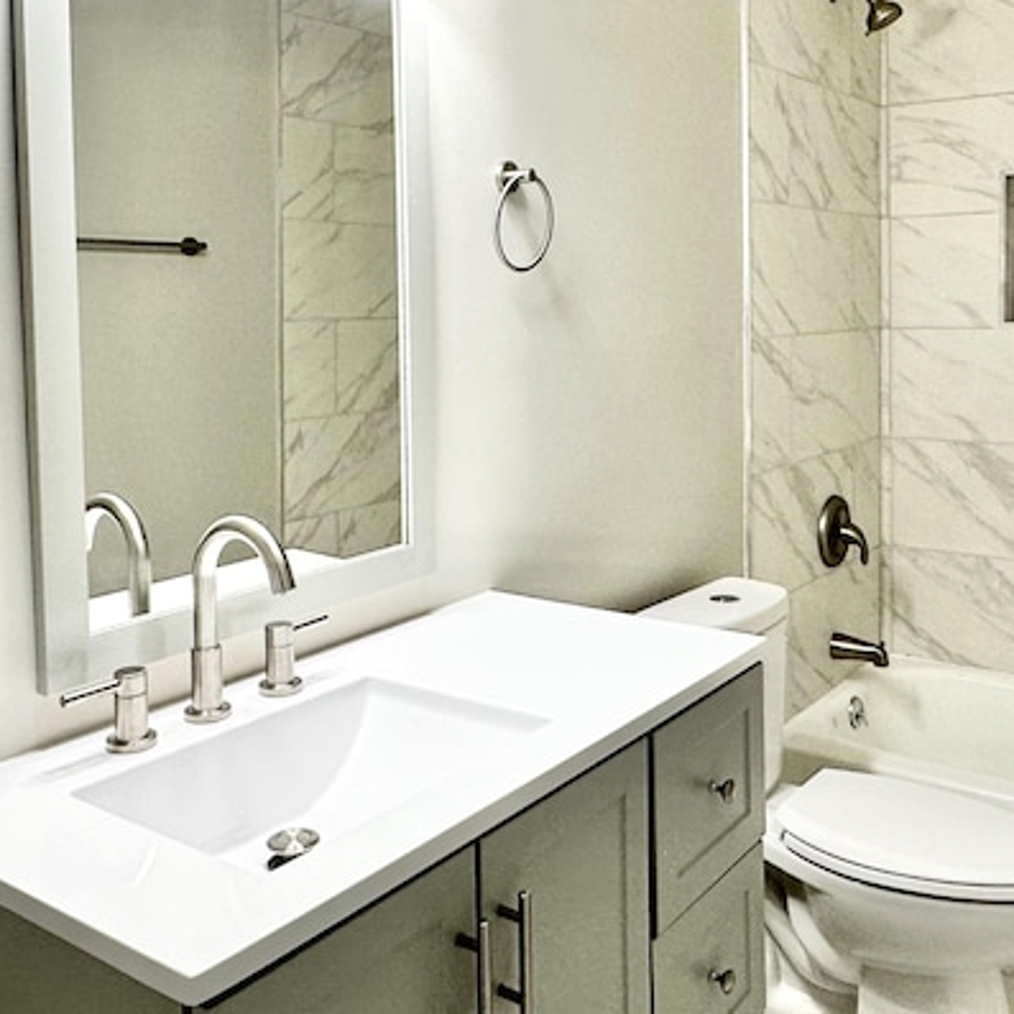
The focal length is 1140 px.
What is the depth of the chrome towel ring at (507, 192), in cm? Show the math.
Opposite edges: (516, 162), (516, 274)
Real span ~ 17.6 cm
Span in the image = 274 - 162 = 112 px
Distance = focal length * real span / span in the image = 1140 * 17.6 / 112 = 179.1 cm
